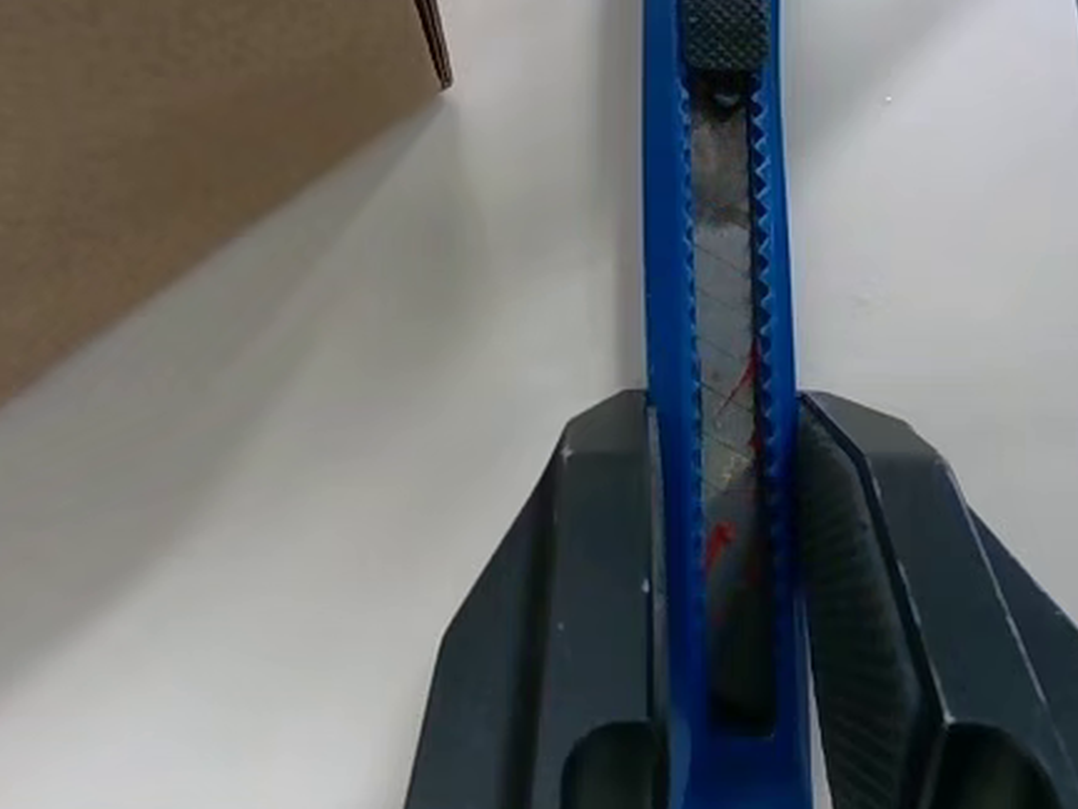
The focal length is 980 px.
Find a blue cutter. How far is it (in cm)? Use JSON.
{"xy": [709, 295], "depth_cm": 10.3}
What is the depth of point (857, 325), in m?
0.124
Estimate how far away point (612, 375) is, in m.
0.120
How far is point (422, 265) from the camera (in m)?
0.125
